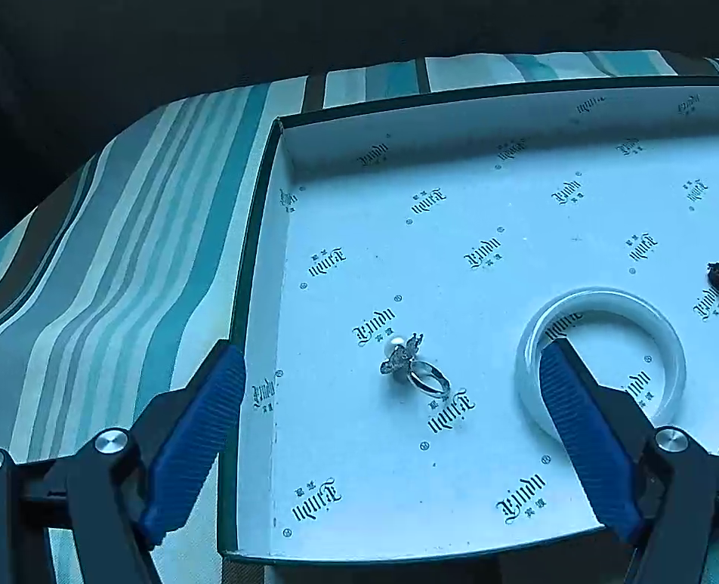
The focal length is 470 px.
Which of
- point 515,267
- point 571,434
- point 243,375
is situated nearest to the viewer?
point 571,434

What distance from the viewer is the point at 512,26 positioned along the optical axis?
1.658 ft

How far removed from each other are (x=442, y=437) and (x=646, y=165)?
7.08 inches

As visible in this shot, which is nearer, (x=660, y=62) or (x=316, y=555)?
(x=316, y=555)

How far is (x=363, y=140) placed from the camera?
0.785 ft

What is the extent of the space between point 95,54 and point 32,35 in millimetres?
119

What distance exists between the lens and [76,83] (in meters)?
0.56

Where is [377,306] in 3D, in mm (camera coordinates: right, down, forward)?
(7, 6, 195)

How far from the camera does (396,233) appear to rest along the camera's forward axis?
0.706 feet

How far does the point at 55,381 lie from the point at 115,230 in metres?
0.12

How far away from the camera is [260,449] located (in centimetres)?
15.8

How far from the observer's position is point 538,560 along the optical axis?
128 mm

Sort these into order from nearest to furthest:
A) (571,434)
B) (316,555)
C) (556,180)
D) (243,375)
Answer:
1. (571,434)
2. (243,375)
3. (316,555)
4. (556,180)

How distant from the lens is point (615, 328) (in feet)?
0.55

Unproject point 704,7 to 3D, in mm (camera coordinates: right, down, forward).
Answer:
(495, -393, 432)

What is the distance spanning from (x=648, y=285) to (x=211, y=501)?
0.20m

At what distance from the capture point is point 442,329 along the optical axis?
18.3 cm

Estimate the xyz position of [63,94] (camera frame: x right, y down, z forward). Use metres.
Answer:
(-0.476, -0.288, 0.573)

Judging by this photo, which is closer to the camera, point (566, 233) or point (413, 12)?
point (566, 233)

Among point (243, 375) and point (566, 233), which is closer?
point (243, 375)

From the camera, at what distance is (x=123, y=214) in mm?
295

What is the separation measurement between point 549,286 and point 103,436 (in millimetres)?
170

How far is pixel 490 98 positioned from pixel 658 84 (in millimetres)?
105
